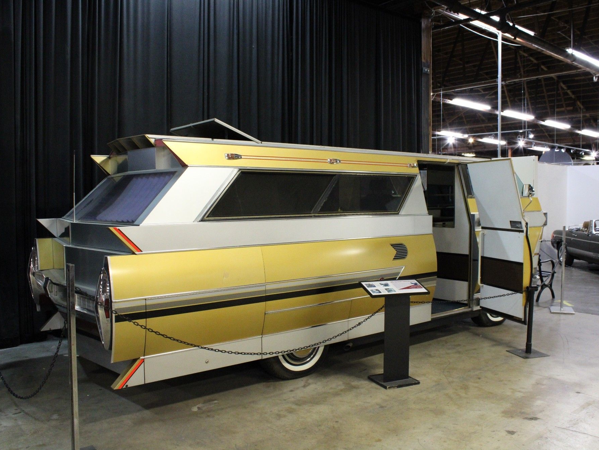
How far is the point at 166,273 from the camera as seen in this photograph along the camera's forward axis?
11.9 ft

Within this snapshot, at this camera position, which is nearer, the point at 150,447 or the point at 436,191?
the point at 150,447

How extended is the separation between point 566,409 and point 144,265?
3657 millimetres

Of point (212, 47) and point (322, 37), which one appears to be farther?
point (322, 37)

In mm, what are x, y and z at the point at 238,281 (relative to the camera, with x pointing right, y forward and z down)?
(-497, 3985, 454)

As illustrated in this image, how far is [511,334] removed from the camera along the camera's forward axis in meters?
6.46

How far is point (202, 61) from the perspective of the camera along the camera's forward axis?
7122 mm

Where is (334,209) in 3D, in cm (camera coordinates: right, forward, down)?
(35, 487, -16)

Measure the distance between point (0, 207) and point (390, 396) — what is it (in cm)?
480

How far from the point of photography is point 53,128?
19.9 ft

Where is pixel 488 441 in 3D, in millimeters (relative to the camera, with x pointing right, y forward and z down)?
(1377, 3547, 1576)

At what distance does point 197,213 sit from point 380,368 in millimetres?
2594

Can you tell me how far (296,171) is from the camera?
4.54 meters

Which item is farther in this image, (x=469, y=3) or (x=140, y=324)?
(x=469, y=3)

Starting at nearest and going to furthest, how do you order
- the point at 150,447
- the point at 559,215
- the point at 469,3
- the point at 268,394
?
the point at 150,447 < the point at 268,394 < the point at 469,3 < the point at 559,215

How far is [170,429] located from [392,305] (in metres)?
2.18

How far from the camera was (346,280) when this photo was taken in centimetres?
471

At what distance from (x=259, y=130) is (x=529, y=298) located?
4.57 m

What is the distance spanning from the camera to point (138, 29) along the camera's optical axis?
6.58m

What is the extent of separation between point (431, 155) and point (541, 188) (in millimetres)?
11042

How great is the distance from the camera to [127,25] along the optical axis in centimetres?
649

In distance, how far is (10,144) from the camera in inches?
227

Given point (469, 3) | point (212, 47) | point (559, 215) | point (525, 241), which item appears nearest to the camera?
point (525, 241)
